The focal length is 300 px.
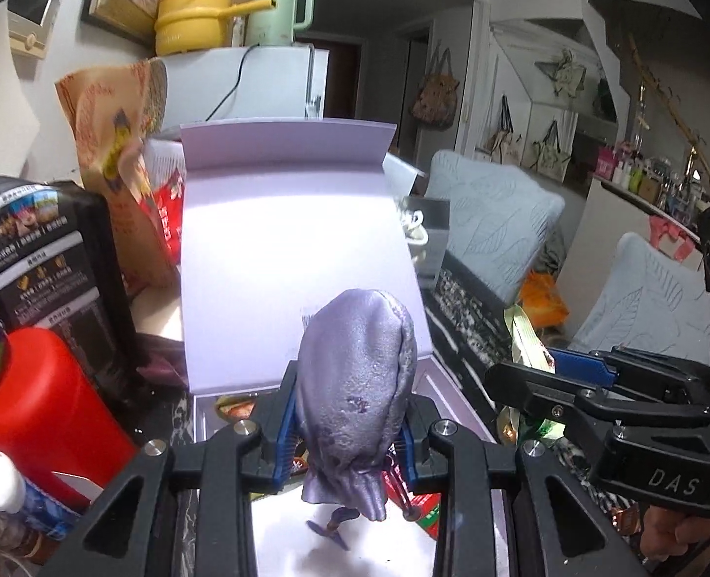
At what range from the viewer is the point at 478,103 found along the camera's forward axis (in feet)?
5.00

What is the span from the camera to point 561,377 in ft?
0.31

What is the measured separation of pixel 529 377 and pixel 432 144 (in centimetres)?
232.1

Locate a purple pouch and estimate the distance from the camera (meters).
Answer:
(358, 382), 0.077 meters

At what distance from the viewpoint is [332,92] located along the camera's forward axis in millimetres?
3103

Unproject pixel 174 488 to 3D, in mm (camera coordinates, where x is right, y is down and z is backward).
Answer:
(-47, 53, -56)

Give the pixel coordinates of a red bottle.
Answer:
(44, 417)

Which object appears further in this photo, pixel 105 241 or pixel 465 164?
pixel 465 164

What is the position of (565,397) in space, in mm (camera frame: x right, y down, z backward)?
(80, 40, -88)

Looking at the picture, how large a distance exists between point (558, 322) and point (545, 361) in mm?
1589

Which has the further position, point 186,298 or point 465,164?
point 465,164

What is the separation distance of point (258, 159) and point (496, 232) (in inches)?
21.92

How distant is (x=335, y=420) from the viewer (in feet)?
0.25

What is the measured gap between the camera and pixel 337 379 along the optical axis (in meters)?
0.08

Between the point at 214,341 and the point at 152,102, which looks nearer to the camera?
the point at 214,341

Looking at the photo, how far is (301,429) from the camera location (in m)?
0.08

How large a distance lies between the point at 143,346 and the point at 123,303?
53 mm

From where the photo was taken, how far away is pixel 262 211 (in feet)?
0.89

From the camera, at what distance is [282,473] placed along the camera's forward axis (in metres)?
0.07
